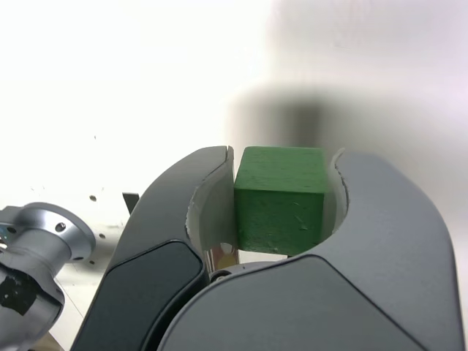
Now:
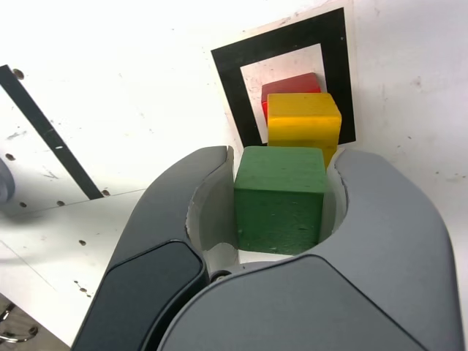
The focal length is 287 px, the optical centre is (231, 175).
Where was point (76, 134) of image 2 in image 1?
hidden
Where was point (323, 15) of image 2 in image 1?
hidden
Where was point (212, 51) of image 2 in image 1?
hidden
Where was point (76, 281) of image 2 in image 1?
hidden
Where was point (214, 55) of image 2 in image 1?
hidden
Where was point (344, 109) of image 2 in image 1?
hidden
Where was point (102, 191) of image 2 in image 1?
hidden
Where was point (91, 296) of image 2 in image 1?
hidden
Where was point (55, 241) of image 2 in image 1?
hidden
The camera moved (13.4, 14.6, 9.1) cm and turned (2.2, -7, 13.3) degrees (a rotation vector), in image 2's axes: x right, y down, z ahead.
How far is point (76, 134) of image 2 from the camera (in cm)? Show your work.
Same point in image 1: hidden, so can't triangulate
Depth ≈ 27.4 cm
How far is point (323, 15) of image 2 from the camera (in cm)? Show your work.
Same point in image 1: hidden, so can't triangulate
Depth ≈ 19.6 cm
